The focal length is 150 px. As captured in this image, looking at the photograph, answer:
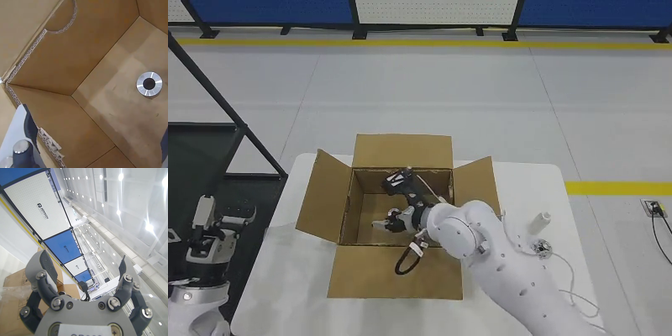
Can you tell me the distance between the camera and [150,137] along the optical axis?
0.815 ft

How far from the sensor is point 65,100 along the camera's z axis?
294mm

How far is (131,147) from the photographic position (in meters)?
0.261

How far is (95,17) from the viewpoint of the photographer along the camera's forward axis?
225mm

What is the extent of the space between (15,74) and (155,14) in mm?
229

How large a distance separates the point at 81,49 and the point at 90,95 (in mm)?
103

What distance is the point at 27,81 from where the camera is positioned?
232mm

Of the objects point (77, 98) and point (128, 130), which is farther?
point (77, 98)

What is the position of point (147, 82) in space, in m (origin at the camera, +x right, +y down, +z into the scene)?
(0.094, 0.000, 0.222)

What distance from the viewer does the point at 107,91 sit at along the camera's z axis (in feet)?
0.976

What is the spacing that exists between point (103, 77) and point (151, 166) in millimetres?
182

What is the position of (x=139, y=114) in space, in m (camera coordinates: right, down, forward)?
(0.098, 0.058, 0.263)

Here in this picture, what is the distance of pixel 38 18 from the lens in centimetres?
18.9

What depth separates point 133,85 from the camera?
27.5cm

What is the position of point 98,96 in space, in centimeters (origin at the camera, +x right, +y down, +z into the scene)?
(2.6, 2.9, 30.5)

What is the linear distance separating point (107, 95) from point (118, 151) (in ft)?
0.338

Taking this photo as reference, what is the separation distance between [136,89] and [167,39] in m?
0.109

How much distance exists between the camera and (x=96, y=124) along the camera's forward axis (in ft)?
0.966

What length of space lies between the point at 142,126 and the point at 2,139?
208mm

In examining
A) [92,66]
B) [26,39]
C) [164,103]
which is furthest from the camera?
[92,66]

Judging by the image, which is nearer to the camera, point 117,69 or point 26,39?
point 26,39

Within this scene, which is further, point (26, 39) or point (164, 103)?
point (164, 103)

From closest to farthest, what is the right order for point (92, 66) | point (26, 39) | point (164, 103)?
point (26, 39)
point (164, 103)
point (92, 66)
